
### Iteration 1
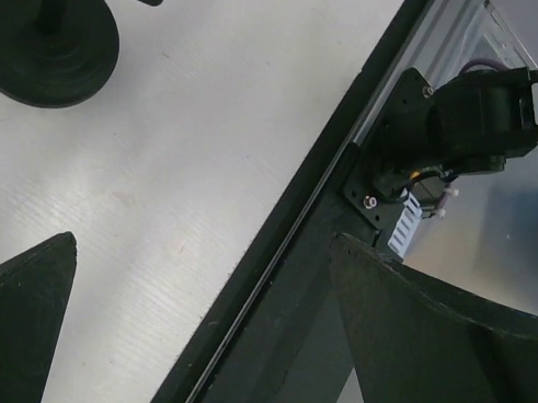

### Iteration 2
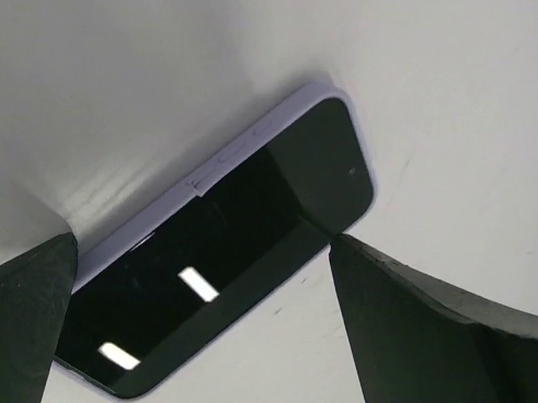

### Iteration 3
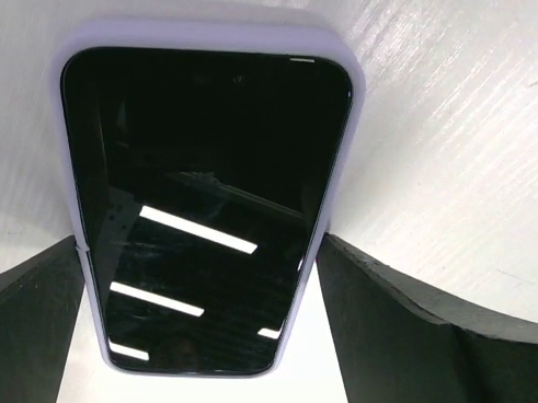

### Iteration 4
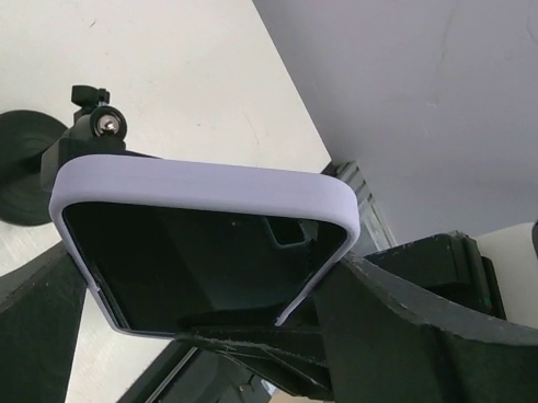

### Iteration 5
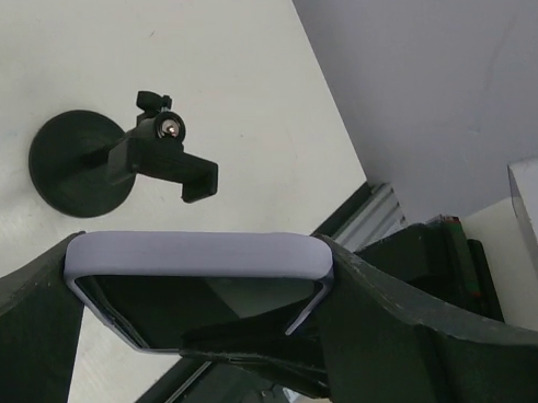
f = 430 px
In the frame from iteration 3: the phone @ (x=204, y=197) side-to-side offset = 0.1 cm to the right.
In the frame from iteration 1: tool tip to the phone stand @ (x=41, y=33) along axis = 20.8 cm.
